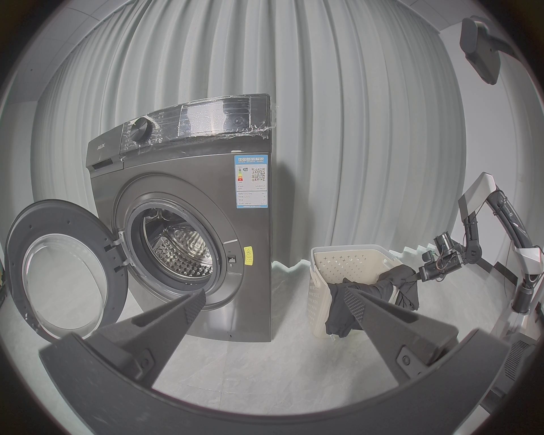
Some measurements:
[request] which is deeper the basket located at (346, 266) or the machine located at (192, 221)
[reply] the basket
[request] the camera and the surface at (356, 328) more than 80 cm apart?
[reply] no
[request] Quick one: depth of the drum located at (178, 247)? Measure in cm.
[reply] 62.5 cm
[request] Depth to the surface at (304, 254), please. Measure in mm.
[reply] 1071 mm
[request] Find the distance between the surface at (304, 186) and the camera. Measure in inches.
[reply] 34.5 in
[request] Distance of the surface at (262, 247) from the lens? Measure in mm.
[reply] 348 mm
